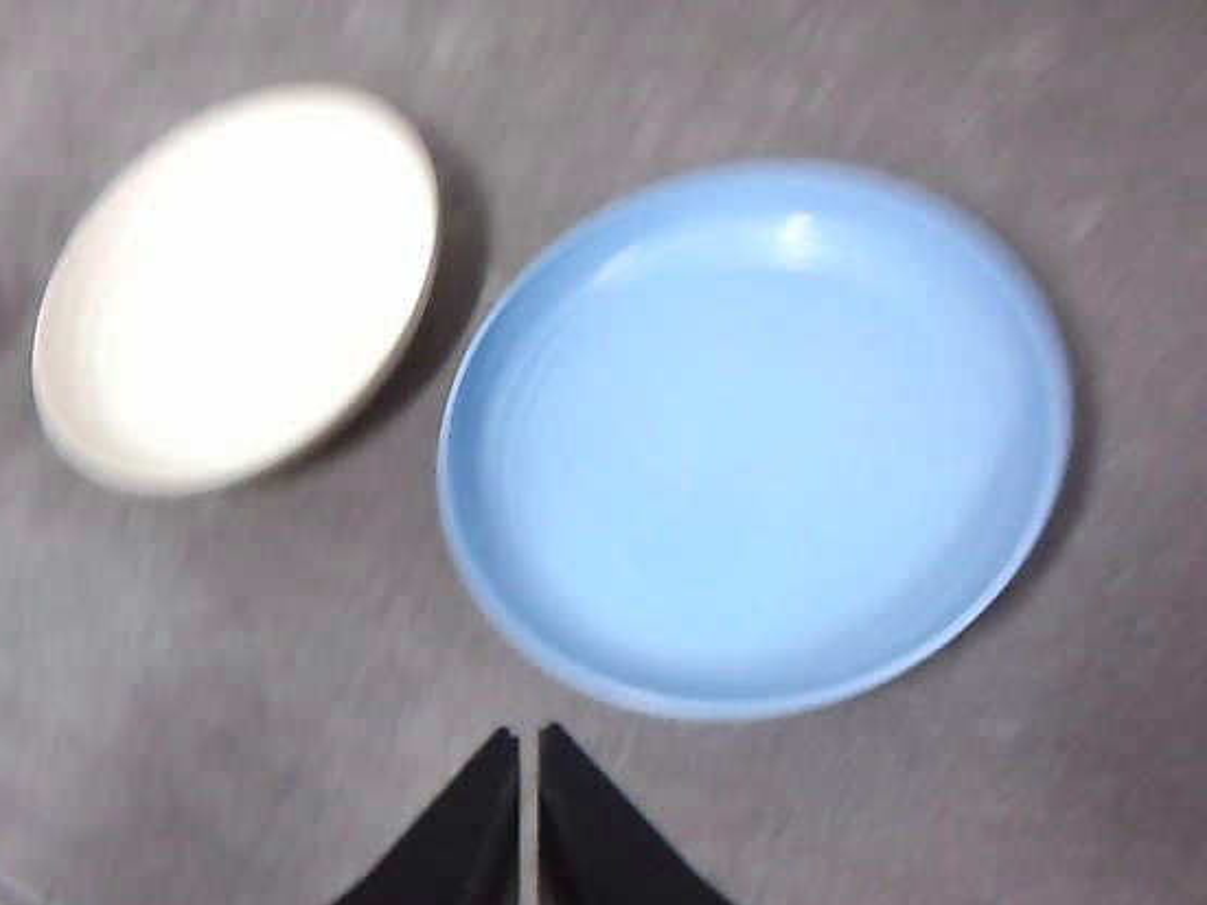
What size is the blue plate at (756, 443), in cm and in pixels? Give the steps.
Real span ≈ 19.9 cm
Edges: (441, 440), (1070, 440)
Span in pixels = 1070 - 441 = 629 px
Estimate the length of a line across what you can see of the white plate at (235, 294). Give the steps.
Real span ≈ 20.1 cm
Edges: (69, 461), (406, 123)
Span in pixels = sqrt((406 - 69)^2 + (461 - 123)^2) = 477 px
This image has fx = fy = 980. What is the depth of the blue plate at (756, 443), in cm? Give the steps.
Distance from the camera = focal length * real span / span in pixels = 980 * 19.9 / 629 = 31.0 cm
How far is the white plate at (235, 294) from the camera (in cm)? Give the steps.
Distance from the camera = focal length * real span / span in pixels = 980 * 20.1 / 477 = 41.3 cm
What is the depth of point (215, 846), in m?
0.356
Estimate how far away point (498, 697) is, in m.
0.342
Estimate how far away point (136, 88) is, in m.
0.547
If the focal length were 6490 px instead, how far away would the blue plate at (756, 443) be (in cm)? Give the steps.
Distance from the camera = focal length * real span / span in pixels = 6490 * 19.9 / 629 = 205.3 cm
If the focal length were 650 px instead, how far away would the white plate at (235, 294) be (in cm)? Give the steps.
Distance from the camera = focal length * real span / span in pixels = 650 * 20.1 / 477 = 27.4 cm
